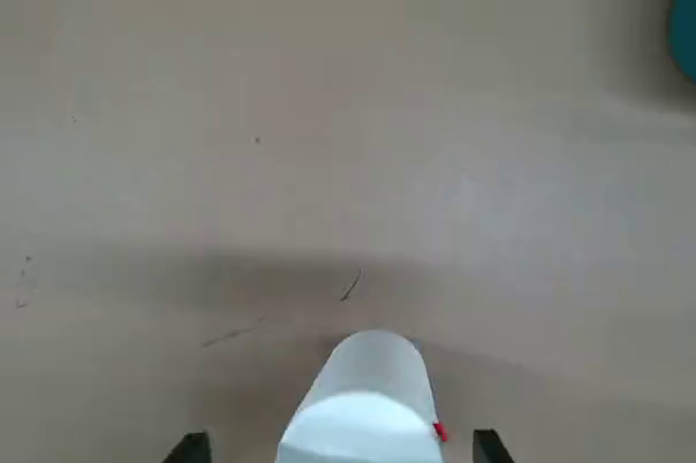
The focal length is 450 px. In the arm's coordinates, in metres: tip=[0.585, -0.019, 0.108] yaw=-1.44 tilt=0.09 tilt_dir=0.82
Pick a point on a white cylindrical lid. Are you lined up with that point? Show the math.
White cylindrical lid: pixel (367, 460)
Spot straight below the gripper: (345, 434)
Error right in the picture ≈ 0.009 m
Error up in the picture ≈ -0.003 m
Picture right, in the arm's axes = (cos(yaw), sin(yaw)) = (cos(-1.44), sin(-1.44)) = (0.130, -0.991)
Picture up, in the arm's axes = (-sin(yaw), cos(yaw)) = (0.991, 0.130)
Move = error right · picture right + error up · picture up = 0.009 · (0.130, -0.991) + (-0.003) · (0.991, 0.130) = (-0.002, -0.009) m
Target = tip + move = (0.585, -0.019) + (-0.002, -0.009) = (0.583, -0.028) m
Distance to move = √((-0.002)² + (-0.009)²) = 0.009 m
Lined up (within 0.02 m)? 0.009 < 0.02, so yes
